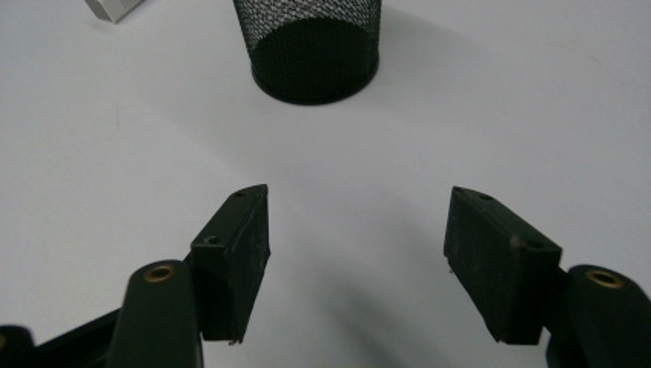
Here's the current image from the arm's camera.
depth of the spot at [613, 124] (centimeters):
17.9
the spot at [356, 186] z distance from camera (centimeters):
16.9
the spot at [624, 290]/the spot at [335, 57] closer to camera:
spot at [624, 290]
the spot at [398, 209] distance from lens (centimeters):
16.1
additional distance the spot at [593, 82] beyond the spot at [243, 351] (centimeters):
6.3
